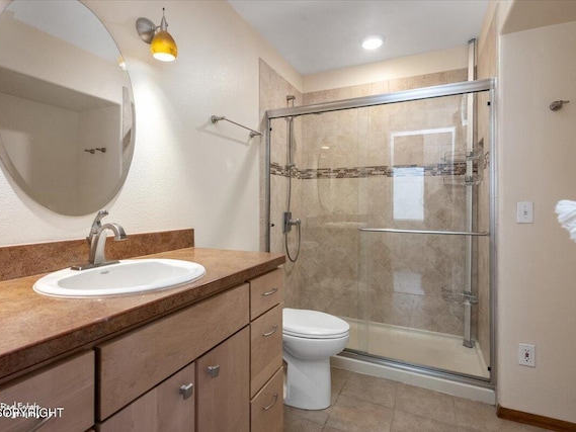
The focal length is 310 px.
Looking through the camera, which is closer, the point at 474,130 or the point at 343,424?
the point at 343,424

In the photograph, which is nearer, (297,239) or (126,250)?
(126,250)

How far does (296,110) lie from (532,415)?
7.79 ft

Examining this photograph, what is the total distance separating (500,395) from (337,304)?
3.94 feet

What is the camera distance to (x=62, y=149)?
1.11 m

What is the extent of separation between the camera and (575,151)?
1.62 metres

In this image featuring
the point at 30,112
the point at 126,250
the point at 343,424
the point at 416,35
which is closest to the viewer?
the point at 30,112

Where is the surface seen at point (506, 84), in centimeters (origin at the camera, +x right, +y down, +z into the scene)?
(119, -72, 174)

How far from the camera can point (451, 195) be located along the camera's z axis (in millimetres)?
2326

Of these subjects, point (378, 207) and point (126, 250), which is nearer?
point (126, 250)

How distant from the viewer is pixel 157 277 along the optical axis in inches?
46.7

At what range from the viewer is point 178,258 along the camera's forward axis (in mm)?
1331

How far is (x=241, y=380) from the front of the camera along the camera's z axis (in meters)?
1.09

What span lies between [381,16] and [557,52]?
3.52ft

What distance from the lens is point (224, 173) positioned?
78.0 inches

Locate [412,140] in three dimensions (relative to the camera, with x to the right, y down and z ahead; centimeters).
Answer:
(95, -58, 241)

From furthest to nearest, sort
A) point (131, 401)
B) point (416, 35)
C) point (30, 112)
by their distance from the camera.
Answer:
point (416, 35) → point (30, 112) → point (131, 401)

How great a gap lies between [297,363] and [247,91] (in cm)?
186

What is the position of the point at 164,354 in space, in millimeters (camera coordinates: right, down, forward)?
(-316, 353, 777)

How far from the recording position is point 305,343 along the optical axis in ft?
5.64

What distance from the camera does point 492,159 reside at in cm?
185

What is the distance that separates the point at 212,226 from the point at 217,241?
0.11 meters

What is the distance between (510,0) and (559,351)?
1.78m
